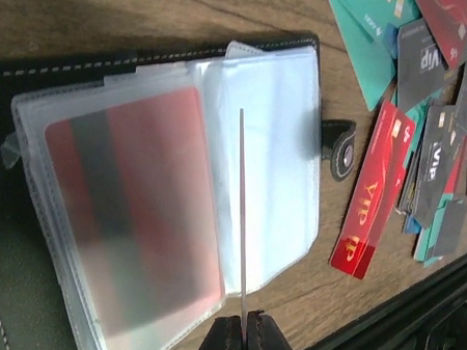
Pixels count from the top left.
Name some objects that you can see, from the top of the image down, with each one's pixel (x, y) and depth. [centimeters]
- black VIP card: [422, 70]; 27.0 cm
- black VIP card: [440, 144]; 32.1 cm
- red VIP card: [382, 175]; 26.7 cm
- black VIP card: [408, 192]; 30.5 cm
- blue card: [411, 225]; 33.1 cm
- black VIP card: [450, 229]; 39.9 cm
- teal card: [428, 238]; 35.9 cm

